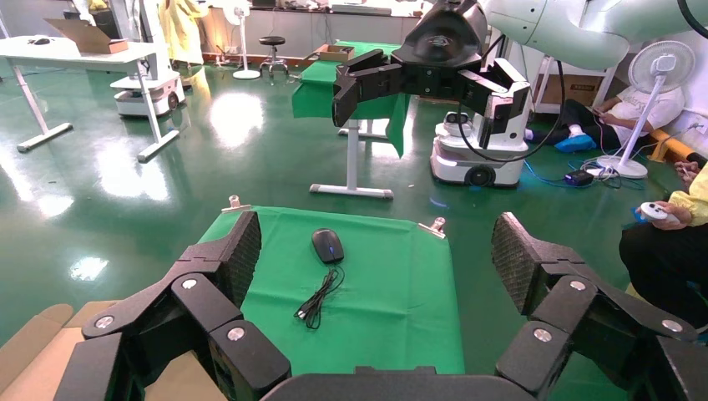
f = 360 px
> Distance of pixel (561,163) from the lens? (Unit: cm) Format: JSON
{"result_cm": 281}
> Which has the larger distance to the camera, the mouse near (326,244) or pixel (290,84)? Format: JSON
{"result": "pixel (290,84)"}
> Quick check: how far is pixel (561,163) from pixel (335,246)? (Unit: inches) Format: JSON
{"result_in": 103}
